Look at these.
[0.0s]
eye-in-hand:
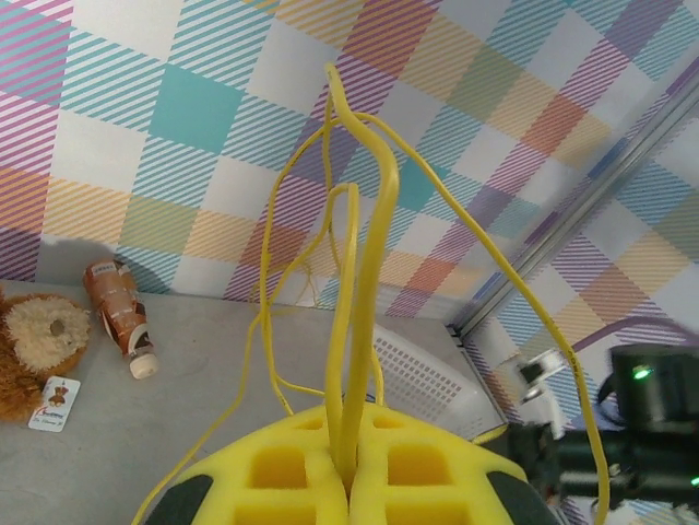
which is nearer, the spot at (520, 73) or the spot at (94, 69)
the spot at (94, 69)
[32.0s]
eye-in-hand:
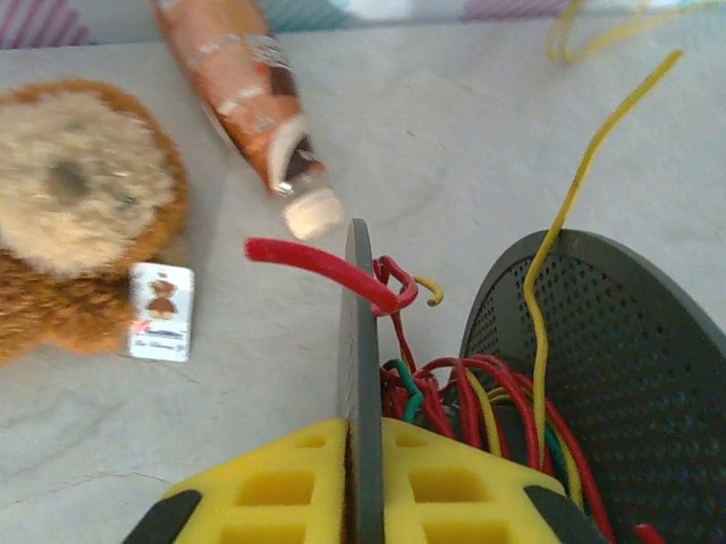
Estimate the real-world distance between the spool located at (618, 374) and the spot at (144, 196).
7.9 in
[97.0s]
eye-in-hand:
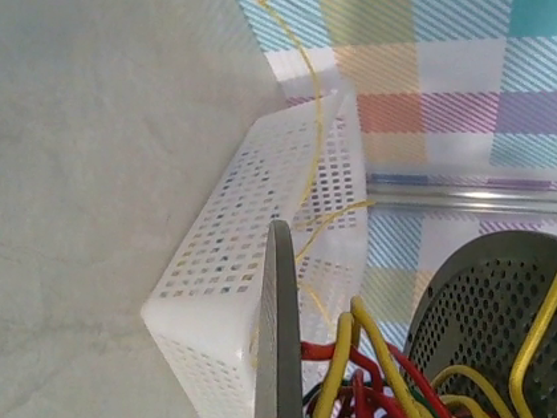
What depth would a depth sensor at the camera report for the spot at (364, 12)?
20.2 in
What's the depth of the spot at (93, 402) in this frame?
13.6 in
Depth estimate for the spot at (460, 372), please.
6.7 in
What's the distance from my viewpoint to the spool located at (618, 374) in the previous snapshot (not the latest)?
4.7 in
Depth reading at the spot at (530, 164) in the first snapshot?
29.2 in
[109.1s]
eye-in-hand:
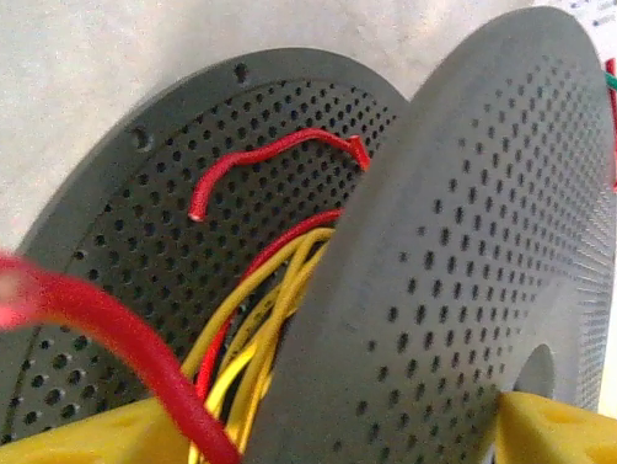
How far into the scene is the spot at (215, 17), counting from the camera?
4.3 in
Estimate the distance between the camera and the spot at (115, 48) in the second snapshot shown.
11.7 in
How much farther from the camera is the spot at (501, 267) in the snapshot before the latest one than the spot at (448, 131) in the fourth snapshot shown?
3.1 in
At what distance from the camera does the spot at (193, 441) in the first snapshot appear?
20.6 in
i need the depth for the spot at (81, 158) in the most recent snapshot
3.6 in
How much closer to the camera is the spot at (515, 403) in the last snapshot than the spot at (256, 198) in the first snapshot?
20.8 in
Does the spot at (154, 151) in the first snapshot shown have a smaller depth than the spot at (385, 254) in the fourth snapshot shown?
no
